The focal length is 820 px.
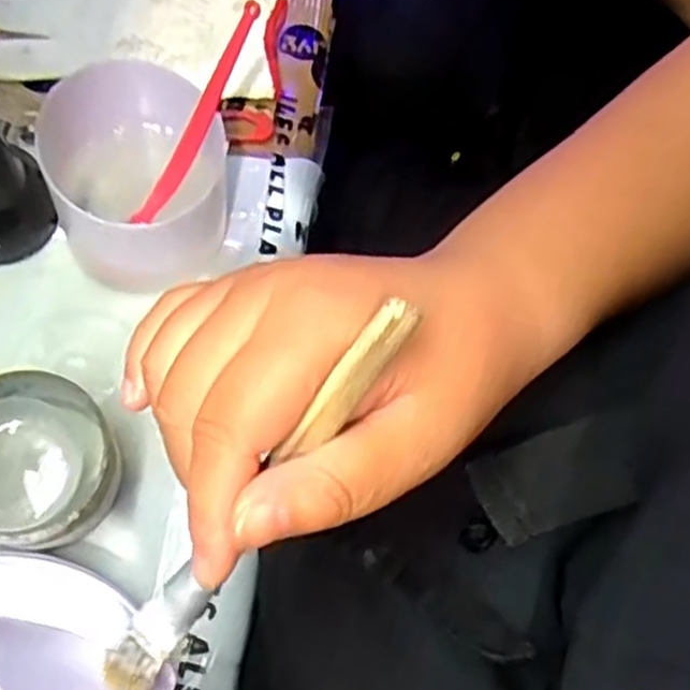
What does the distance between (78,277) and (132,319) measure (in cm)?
4.1

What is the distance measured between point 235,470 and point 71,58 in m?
0.412

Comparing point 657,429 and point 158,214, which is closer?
point 657,429

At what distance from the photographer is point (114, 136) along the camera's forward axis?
0.468 meters

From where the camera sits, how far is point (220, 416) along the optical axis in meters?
0.212

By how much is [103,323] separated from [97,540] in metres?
0.122

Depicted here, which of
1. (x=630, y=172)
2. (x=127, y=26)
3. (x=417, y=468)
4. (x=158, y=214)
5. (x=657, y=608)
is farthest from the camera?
(x=127, y=26)

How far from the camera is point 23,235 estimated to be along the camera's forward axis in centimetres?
46.8

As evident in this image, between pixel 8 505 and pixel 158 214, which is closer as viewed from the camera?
pixel 8 505

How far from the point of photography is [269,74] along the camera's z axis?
0.537 m

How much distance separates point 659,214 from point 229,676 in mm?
306

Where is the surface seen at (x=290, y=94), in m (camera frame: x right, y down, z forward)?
(-0.037, -0.167, 0.548)

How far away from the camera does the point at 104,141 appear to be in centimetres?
46.8

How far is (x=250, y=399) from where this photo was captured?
21.1 cm

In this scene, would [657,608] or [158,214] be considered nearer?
[657,608]

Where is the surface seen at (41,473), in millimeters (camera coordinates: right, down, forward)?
(-155, 66, 413)

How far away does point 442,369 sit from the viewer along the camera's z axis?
231 mm

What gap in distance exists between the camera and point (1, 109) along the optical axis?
506mm

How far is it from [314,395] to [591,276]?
4.38 inches

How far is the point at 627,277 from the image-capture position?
0.277 meters

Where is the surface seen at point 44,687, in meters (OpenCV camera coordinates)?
(-0.092, 0.105, 0.248)

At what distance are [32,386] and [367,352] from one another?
249 millimetres

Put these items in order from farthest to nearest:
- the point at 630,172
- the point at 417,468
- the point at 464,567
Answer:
the point at 630,172
the point at 464,567
the point at 417,468
